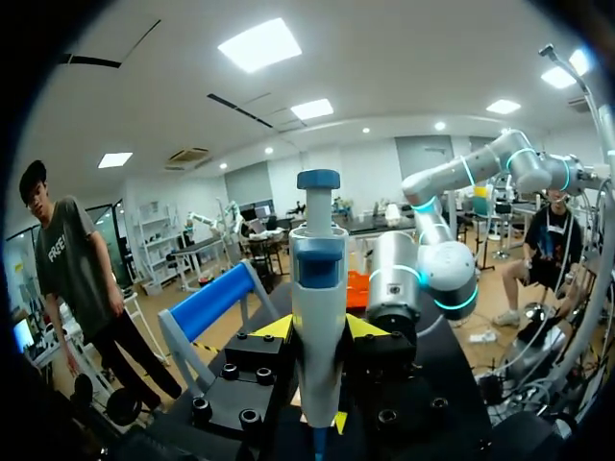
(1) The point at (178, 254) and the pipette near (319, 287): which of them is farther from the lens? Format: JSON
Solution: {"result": "point at (178, 254)"}
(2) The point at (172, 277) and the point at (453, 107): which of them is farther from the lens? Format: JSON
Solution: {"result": "point at (172, 277)"}
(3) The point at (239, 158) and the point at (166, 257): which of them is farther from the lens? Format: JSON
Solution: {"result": "point at (239, 158)"}
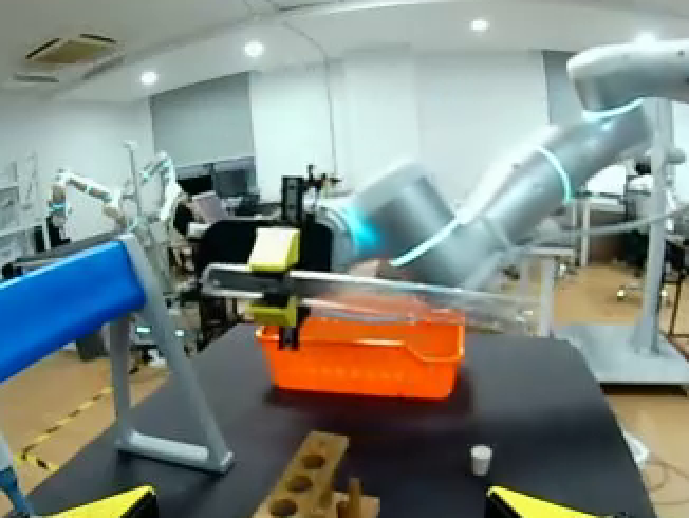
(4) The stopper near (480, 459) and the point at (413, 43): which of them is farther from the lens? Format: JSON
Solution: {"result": "point at (413, 43)"}
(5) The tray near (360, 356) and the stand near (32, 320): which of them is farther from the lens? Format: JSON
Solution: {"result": "tray"}
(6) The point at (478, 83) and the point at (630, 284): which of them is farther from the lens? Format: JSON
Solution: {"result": "point at (478, 83)"}
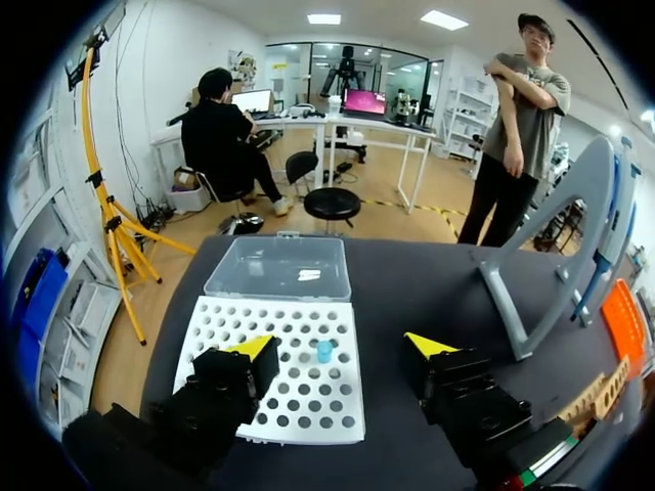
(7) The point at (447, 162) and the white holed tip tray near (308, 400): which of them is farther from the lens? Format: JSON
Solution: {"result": "point at (447, 162)"}
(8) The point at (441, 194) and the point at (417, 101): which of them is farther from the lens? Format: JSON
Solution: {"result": "point at (441, 194)"}
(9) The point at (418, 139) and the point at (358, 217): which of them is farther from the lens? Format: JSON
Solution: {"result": "point at (418, 139)"}
